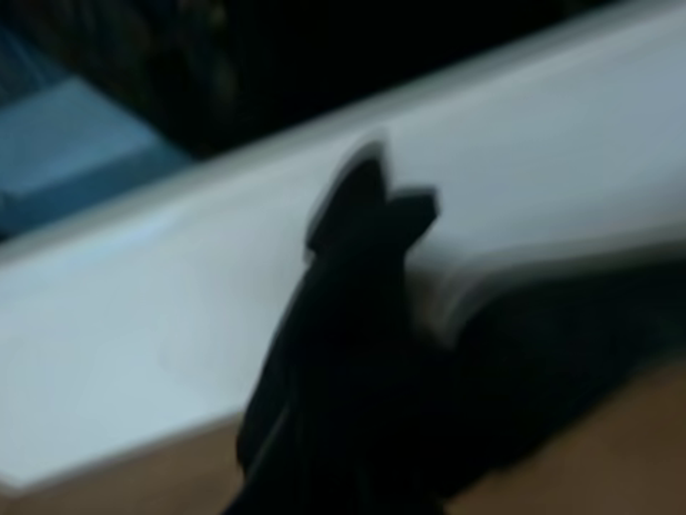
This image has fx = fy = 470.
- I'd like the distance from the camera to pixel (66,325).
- It's roughly 52.5 cm from the lens.
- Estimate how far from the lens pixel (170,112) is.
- Looks like 44.1 cm.
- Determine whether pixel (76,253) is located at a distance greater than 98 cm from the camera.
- No
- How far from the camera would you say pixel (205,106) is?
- It's roughly 44.4 cm from the lens.
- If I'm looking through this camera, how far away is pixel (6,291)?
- Maybe 47.7 cm.
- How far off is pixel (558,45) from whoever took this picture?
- 44.2 cm, roughly.
